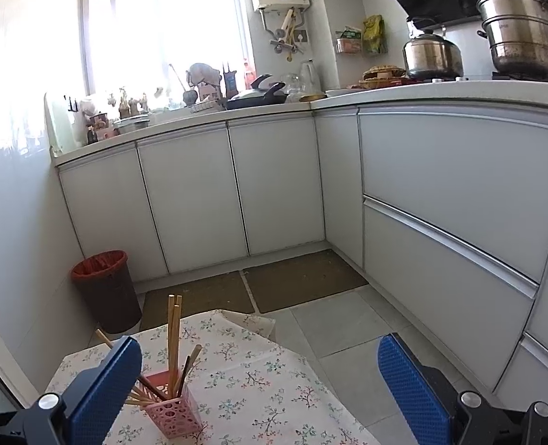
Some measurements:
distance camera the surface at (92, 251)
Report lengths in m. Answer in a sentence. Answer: It's 1.21 metres away.
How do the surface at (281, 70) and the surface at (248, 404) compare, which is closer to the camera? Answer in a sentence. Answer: I'd say the surface at (248, 404).
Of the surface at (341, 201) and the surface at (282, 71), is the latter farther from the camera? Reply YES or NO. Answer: YES
